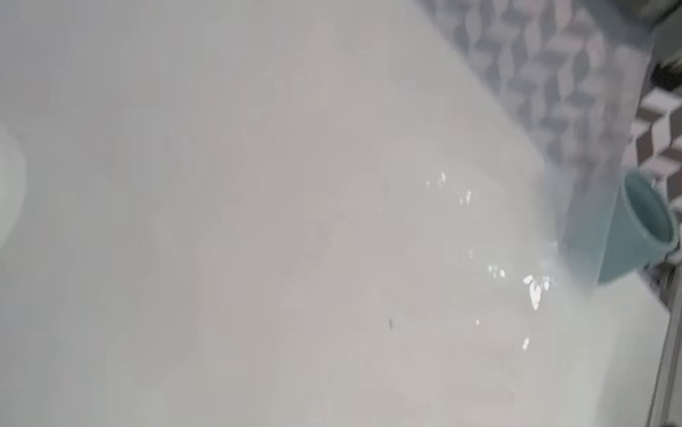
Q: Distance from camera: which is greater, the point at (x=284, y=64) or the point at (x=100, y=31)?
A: the point at (x=284, y=64)
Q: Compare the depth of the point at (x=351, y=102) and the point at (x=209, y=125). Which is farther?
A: the point at (x=351, y=102)
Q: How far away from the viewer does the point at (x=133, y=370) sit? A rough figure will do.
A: 11 inches
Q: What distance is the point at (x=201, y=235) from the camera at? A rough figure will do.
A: 13 inches
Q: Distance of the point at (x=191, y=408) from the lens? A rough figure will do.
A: 11 inches
